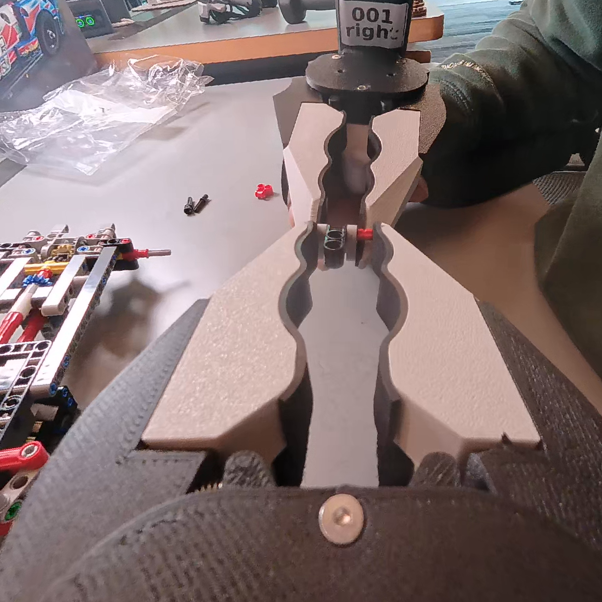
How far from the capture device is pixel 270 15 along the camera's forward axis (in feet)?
2.330

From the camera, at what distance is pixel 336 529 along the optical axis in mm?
55

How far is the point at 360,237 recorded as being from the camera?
145 mm

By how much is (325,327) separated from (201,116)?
17.15 inches

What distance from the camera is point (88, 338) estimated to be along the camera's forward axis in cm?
27.2

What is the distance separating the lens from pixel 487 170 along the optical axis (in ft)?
0.963

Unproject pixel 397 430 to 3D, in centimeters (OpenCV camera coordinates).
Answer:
(2.0, 2.5, 7.4)

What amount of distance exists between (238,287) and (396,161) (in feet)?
0.357

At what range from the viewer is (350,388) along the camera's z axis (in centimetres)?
21.0

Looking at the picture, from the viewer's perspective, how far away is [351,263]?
27.4cm

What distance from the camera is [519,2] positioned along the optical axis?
3.270 meters

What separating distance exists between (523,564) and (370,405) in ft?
0.511

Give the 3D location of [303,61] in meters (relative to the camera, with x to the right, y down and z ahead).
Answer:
(0.009, -0.403, 0.593)

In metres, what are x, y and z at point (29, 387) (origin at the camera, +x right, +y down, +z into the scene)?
(-0.119, 0.037, 0.190)

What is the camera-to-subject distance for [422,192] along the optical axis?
25.0 cm

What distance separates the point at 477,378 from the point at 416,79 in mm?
194
